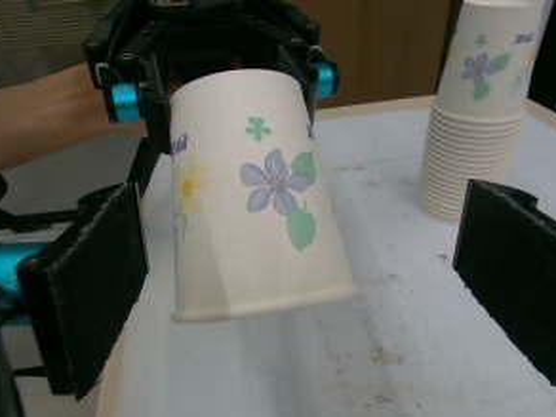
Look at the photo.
Would a robot that believes the top cup at (482, 90) is further left than the paper cup at (261, 256) in this view be mistaken?
Answer:
yes
To bring the paper cup at (261, 256) horizontally closer to the top cup at (482, 90), is moving it rightward in the image the wrong way?
Answer:
no
